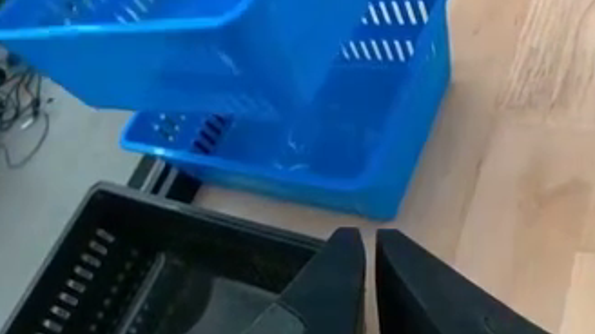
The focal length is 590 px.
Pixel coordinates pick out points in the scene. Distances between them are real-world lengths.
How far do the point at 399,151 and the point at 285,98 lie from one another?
0.249ft

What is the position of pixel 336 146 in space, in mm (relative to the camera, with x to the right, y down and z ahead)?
(20, -11, 304)

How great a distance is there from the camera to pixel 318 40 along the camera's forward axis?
0.199 m

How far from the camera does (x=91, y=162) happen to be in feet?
6.037

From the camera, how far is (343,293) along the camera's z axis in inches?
3.03

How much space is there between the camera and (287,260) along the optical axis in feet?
0.782

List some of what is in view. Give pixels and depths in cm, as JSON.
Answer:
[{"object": "black basket", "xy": [138, 302], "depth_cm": 30.5}]

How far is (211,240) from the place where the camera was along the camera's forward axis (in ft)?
0.881

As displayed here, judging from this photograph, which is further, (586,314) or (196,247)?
(196,247)

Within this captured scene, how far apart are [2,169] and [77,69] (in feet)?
6.796

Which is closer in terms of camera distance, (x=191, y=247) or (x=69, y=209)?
(x=191, y=247)

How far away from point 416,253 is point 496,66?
0.736 feet

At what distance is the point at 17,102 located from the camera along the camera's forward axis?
2.268 metres

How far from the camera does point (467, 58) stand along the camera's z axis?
0.300m

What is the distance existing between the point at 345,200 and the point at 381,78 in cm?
9.3

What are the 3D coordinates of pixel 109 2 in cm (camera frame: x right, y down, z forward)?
(-8.9, -7.8, 28.0)

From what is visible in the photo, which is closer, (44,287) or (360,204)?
(360,204)

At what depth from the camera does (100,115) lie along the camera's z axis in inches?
76.88
